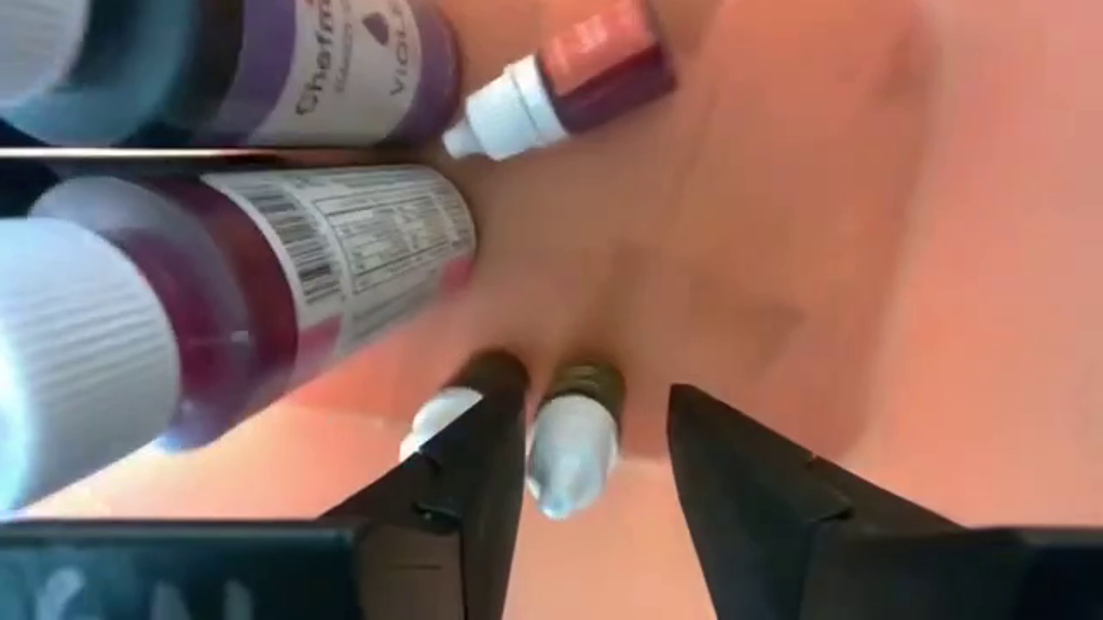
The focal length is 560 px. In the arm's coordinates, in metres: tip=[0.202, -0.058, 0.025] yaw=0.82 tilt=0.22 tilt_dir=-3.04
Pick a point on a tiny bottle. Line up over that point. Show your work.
Tiny bottle: pixel (569, 457)
Spot straight below the gripper: (613, 383)
Offset right in the image ≈ -0.007 m
Offset up in the image ≈ -0.009 m
Image right, in the arm's axes = (cos(yaw), sin(yaw)) = (cos(0.82), sin(0.82)) = (0.682, 0.731)
Image up, in the arm's axes = (-sin(yaw), cos(yaw)) = (-0.731, 0.682)
Move = offset right · image right + offset up · image up = -0.007 · (0.682, 0.731) + (-0.009) · (-0.731, 0.682) = (0.002, -0.011) m
Target = tip + move = (0.202, -0.058) + (0.002, -0.011) = (0.204, -0.069) m
Length of the move = √(0.002² + (-0.011)²) = 0.011 m
Lined up already (within 0.02 m)? 0.011 < 0.02, so yes
